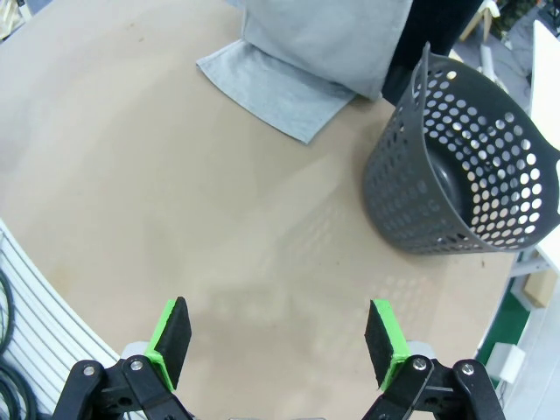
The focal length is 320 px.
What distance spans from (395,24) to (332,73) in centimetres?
14.3

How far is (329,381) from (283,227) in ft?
0.742

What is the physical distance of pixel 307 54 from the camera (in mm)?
451

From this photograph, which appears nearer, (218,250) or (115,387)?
(115,387)

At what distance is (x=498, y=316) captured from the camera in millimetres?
1131

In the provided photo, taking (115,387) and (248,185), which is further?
(248,185)

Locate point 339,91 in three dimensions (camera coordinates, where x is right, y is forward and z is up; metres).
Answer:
(0.102, 0.516, 0.221)

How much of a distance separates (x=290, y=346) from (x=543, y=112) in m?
0.979

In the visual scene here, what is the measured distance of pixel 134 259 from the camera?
0.398m

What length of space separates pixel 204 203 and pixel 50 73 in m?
0.424

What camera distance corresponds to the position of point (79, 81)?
0.452 meters

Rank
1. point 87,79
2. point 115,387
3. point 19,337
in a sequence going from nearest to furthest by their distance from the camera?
point 115,387 < point 19,337 < point 87,79

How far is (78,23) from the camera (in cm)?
48.7

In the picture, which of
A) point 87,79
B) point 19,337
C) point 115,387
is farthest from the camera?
point 87,79

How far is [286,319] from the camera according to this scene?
1.349 feet

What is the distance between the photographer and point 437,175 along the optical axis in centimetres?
49.6

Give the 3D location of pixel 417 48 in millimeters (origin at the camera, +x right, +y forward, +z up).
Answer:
(242, 469, 300)

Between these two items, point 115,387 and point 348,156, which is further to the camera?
point 348,156

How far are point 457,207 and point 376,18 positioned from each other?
0.329 metres

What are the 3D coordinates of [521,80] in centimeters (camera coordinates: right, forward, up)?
(204.8, 196.1, 117.3)

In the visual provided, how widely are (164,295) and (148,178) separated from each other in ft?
0.548

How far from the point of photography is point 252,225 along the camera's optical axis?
0.435 m

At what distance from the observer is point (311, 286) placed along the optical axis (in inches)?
16.81
